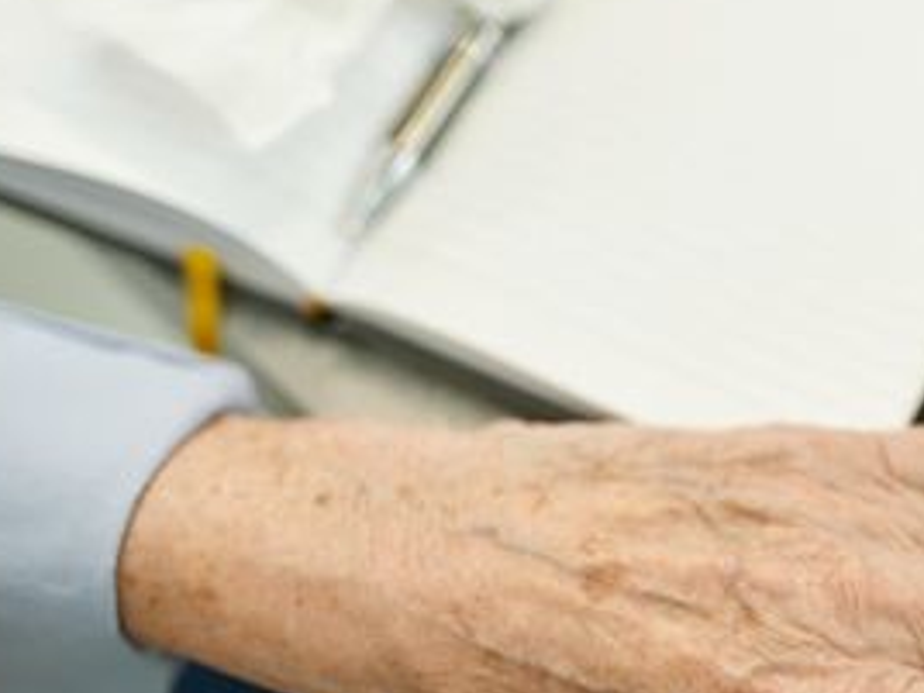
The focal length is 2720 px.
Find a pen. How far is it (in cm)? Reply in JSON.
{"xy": [425, 122], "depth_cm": 70.5}
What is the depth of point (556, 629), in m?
0.62
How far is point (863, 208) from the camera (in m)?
0.68
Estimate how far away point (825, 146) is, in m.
0.69
